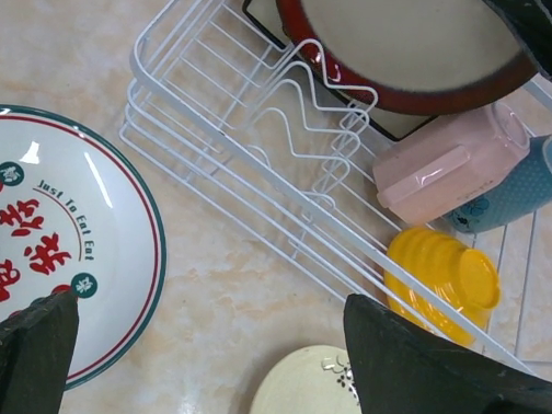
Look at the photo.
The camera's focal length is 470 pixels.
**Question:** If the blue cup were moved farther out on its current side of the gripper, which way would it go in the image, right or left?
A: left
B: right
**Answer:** B

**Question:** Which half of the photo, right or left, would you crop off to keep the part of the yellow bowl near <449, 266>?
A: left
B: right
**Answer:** A

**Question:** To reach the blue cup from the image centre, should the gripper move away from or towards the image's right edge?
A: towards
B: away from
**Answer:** A

